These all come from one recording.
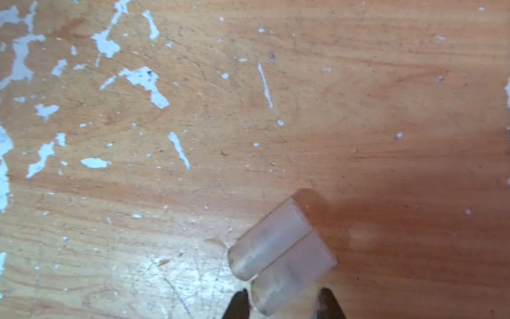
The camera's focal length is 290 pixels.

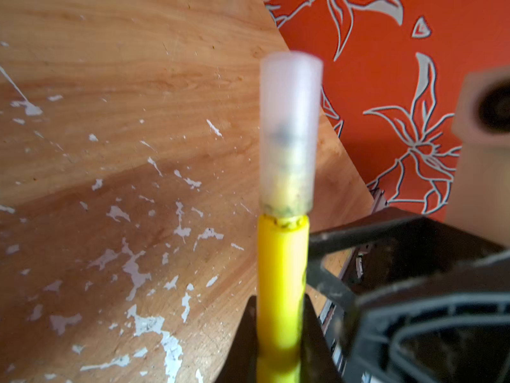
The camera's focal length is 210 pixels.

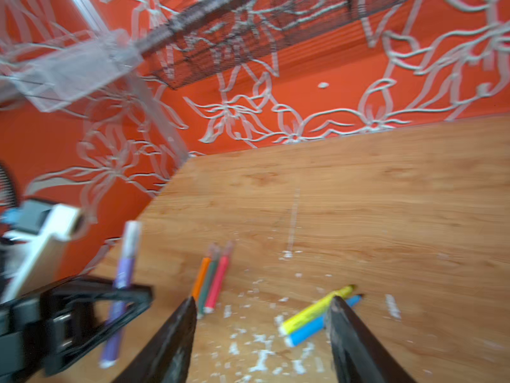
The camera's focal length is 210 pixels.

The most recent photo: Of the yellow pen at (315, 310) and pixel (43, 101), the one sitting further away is pixel (43, 101).
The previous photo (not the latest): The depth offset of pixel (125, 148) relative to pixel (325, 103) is -40.9cm.
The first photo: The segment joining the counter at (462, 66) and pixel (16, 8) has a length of 23.3cm.
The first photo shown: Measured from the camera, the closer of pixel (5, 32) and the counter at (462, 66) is the counter at (462, 66).
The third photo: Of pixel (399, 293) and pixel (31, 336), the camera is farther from pixel (399, 293).
